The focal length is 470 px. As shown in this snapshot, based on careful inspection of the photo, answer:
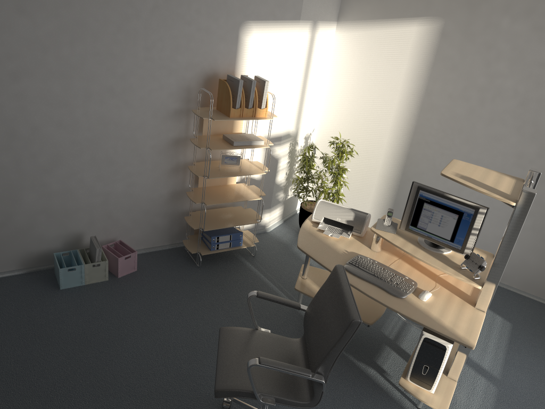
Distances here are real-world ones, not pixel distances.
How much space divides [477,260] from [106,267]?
2.80m

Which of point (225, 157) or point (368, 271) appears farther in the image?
point (225, 157)

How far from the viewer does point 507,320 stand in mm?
4214

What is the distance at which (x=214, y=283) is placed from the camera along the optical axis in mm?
4088

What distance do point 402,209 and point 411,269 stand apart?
5.97 ft

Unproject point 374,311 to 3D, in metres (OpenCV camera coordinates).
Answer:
(0.77, 0.81, 3.58)

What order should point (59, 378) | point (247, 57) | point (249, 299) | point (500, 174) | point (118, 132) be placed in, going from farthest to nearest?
point (247, 57)
point (118, 132)
point (500, 174)
point (59, 378)
point (249, 299)

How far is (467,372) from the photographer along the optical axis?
3.54m

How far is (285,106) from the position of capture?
451cm

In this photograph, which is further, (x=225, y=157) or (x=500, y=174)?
(x=225, y=157)

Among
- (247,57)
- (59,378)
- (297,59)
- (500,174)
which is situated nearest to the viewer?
(59,378)

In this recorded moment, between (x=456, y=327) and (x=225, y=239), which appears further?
(x=225, y=239)

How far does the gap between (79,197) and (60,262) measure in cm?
56

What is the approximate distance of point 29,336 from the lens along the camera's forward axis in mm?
3232

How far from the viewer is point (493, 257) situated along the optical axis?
3.34 m

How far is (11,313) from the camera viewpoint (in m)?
3.41

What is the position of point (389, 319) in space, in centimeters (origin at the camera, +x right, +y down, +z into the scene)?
(99, 97, 398)

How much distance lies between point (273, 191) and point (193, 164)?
3.55ft

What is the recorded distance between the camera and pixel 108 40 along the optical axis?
3436mm

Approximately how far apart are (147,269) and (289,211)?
1.90 meters

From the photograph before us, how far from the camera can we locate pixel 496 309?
4.36 m

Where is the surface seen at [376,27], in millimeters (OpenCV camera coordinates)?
(1019, -1736, 4645)

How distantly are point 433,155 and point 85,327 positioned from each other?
11.6 ft
